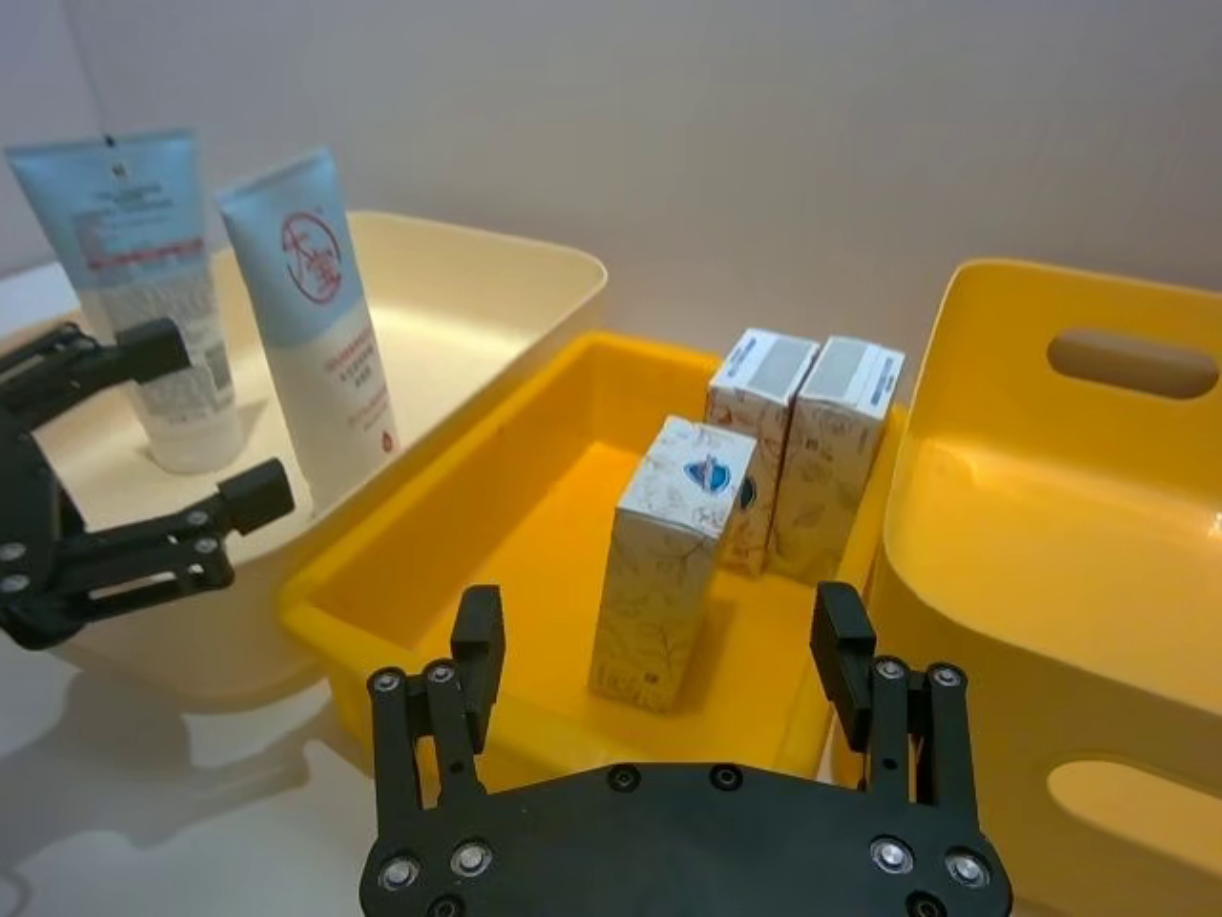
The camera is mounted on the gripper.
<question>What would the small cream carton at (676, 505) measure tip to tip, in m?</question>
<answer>Approx. 0.113 m.</answer>
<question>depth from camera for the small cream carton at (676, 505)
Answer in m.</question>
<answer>Approx. 0.246 m.</answer>
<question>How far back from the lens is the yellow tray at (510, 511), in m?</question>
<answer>Approx. 0.374 m.</answer>
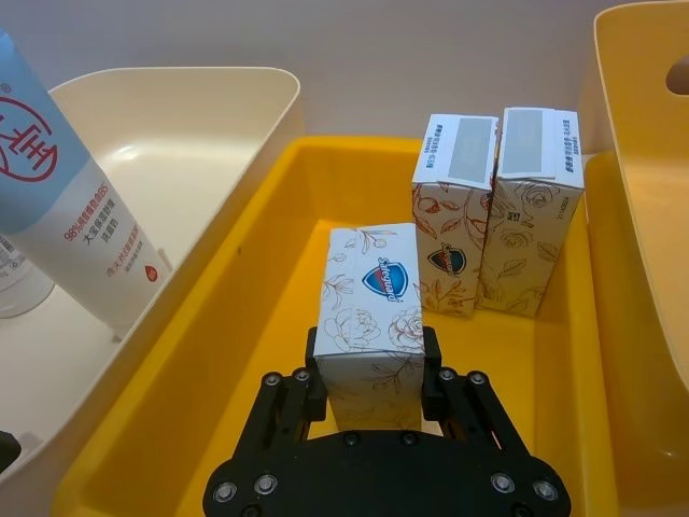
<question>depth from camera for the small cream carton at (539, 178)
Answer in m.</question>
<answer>Approx. 0.179 m.</answer>
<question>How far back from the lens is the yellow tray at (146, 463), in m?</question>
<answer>Approx. 0.173 m.</answer>
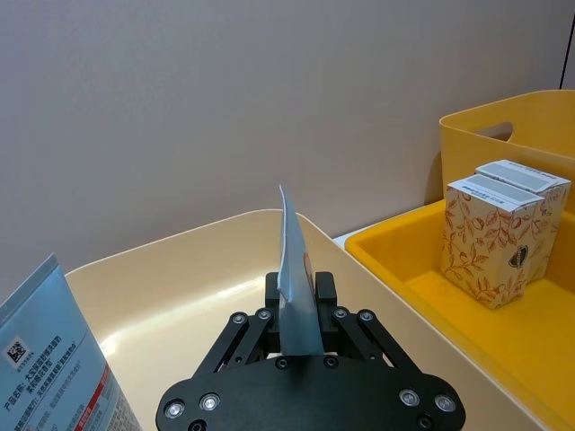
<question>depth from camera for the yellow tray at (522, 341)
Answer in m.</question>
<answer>Approx. 0.272 m.</answer>
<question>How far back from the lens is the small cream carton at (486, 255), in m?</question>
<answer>Approx. 0.286 m.</answer>
